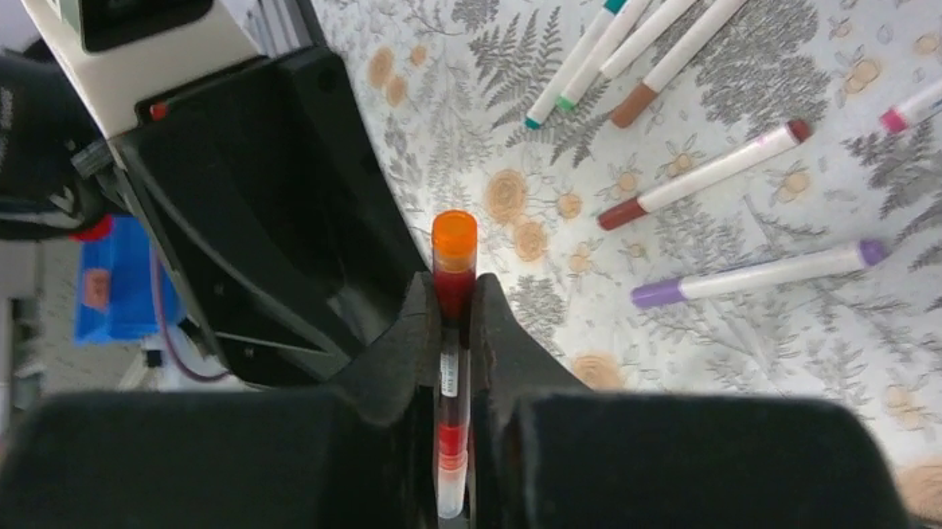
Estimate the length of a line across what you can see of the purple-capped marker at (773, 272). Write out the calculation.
True size: about 12.4 cm
Edge pixels: (634, 301), (886, 249)
Size in pixels = sqrt((886 - 634)^2 + (301 - 249)^2) = 257 px
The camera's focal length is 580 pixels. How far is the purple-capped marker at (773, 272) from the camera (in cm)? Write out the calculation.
Depth = focal length * true size / size in pixels = 580 * 12.4 / 257 = 28.0 cm
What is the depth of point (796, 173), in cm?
29.1
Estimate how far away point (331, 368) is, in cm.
19.2
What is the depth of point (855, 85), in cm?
27.7
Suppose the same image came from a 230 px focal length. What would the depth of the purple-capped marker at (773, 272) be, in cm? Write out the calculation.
Depth = focal length * true size / size in pixels = 230 * 12.4 / 257 = 11.1 cm
